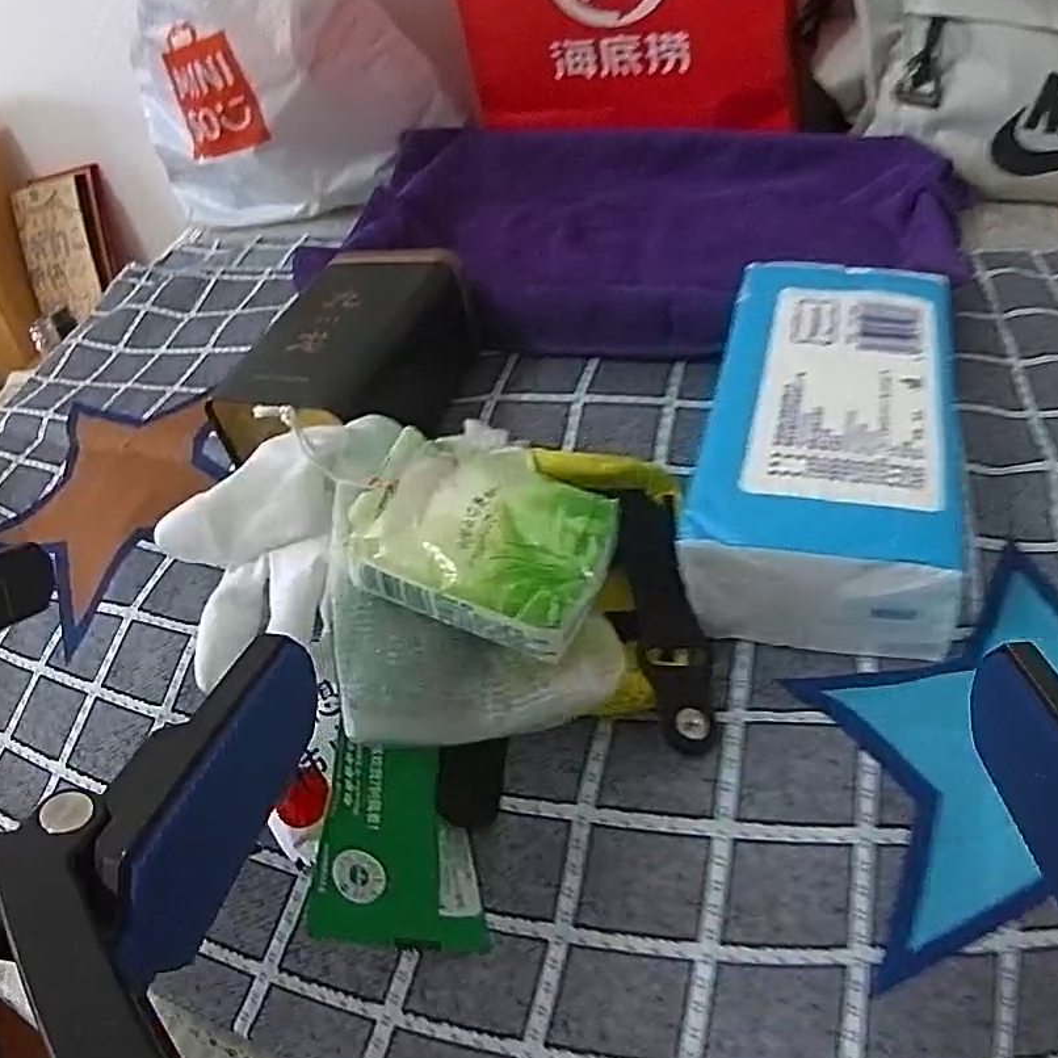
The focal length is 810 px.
Q1. For the purple towel at <614, 243>, the stationary target, which direction must the blue tissue pack be moved horizontally in the image? Answer in JSON.
A1. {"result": "left"}

Q2. Answer farther or closer: relative to the camera, which way must the blue tissue pack move to reach the purple towel at <614, 243>? Answer in JSON.
A2. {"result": "farther"}

Q3. Which way does the blue tissue pack have to go in the picture to reach the purple towel at <614, 243>? Up or down? Answer in JSON.
A3. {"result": "up"}

Q4. Is the measured width of the blue tissue pack below 40 mm? Answer in JSON.
A4. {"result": false}

